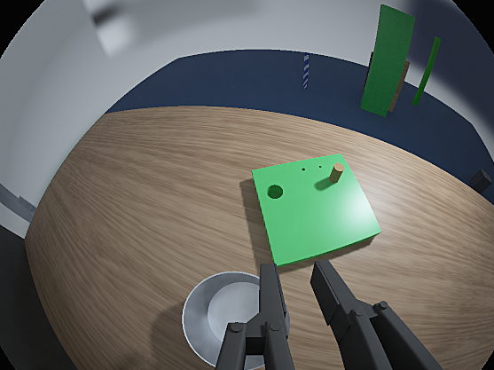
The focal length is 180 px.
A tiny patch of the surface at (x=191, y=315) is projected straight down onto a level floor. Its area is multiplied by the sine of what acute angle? approx. 3 deg
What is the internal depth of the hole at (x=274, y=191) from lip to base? approx. 2 centimeters
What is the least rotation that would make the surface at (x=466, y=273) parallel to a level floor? approx. 0 deg
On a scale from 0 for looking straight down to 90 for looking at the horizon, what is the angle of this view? approx. 35 deg
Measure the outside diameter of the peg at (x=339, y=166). approx. 2 centimeters
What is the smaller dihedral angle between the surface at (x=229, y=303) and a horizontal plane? approx. 0 deg
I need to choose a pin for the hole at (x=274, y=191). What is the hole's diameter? approx. 3 centimeters
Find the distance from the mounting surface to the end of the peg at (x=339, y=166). approx. 3 centimeters
